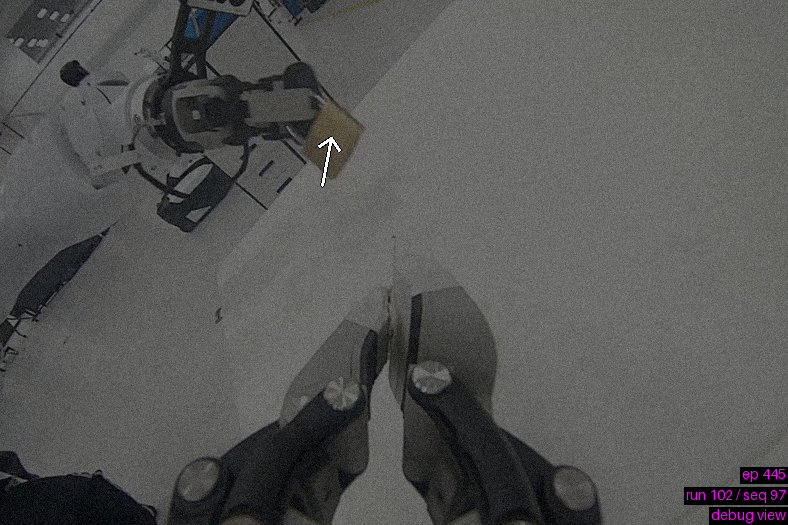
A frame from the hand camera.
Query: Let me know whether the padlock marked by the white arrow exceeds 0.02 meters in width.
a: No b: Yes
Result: b
